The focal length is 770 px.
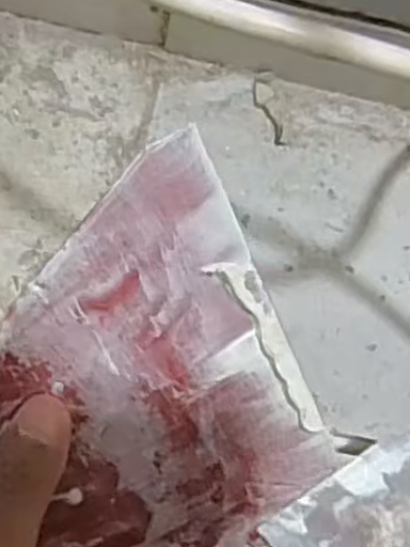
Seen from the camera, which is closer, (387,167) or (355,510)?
(355,510)

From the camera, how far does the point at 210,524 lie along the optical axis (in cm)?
29.1

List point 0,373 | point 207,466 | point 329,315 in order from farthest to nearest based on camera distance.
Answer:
point 329,315, point 207,466, point 0,373

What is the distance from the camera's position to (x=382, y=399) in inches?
19.50

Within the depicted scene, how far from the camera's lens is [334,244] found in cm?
51.2

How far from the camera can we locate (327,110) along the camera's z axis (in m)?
0.529

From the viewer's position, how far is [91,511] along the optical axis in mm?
273

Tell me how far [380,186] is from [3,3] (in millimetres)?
280

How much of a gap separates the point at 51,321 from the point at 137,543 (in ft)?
0.304

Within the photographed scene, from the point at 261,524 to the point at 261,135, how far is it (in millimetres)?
291

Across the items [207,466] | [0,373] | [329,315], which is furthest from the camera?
[329,315]

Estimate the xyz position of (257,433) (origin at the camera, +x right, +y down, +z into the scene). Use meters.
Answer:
(0.019, 0.058, 0.287)

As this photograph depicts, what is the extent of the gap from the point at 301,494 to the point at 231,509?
0.095ft

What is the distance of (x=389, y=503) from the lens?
30.4cm

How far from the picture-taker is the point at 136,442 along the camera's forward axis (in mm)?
273

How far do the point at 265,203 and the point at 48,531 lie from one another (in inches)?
11.60

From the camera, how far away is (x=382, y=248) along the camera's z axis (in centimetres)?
51.7

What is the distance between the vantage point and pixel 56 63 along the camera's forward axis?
0.511 metres

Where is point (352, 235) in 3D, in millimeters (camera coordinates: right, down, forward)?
(95, -25, 515)

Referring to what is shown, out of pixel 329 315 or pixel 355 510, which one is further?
pixel 329 315

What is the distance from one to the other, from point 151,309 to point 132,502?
7.3 centimetres

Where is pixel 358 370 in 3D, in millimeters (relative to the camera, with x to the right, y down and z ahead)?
(94, 60, 497)

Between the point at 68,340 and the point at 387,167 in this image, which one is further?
the point at 387,167
